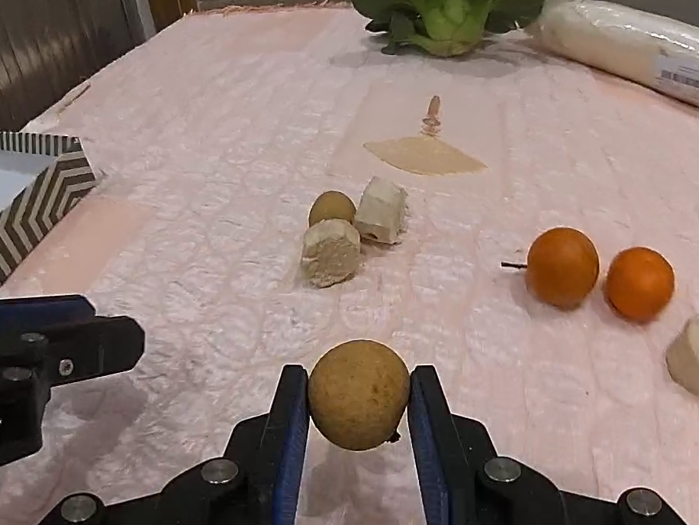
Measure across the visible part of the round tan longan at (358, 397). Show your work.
Physical span ≈ 2.8 cm
Opposite edges: (358, 339), (358, 451)
Span in pixels = 451 - 339 = 112 px
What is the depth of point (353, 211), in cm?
22.6
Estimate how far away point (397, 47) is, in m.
0.420
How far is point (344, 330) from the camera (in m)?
0.196
